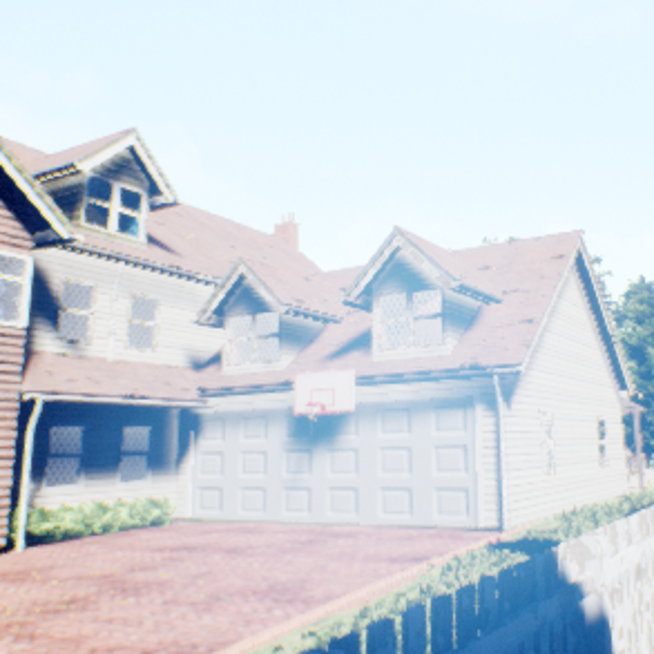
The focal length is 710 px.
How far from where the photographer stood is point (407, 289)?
17.6m

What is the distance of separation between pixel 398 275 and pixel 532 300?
3.42 metres

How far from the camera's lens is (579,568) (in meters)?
3.93

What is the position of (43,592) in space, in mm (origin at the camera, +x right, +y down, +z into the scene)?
(-4078, 3929, 11684)

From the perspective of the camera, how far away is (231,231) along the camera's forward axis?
29542mm

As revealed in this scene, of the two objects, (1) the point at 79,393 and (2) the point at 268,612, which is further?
(1) the point at 79,393

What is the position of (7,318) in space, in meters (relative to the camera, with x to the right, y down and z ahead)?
(-7.04, -0.25, 17.72)

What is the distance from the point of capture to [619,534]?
15.4 feet

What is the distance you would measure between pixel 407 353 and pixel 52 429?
8.79 meters

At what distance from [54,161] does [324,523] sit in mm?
12190

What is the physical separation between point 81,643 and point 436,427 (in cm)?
940

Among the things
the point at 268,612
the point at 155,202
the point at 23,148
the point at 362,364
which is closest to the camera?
the point at 268,612

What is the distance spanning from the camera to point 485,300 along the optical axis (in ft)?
57.7

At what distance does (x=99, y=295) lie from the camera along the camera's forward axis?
19667mm

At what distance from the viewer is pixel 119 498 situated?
19370 millimetres

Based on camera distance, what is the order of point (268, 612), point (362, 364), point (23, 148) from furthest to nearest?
point (23, 148), point (362, 364), point (268, 612)

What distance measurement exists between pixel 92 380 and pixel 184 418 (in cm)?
361

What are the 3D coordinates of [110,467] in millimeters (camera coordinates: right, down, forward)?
(-5272, 3518, 19463)

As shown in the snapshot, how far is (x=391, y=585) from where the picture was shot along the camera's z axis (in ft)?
34.0

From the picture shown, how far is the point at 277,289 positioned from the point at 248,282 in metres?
1.36

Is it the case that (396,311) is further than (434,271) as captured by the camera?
Yes

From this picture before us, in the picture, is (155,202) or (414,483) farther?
(155,202)

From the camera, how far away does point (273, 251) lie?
30543 mm
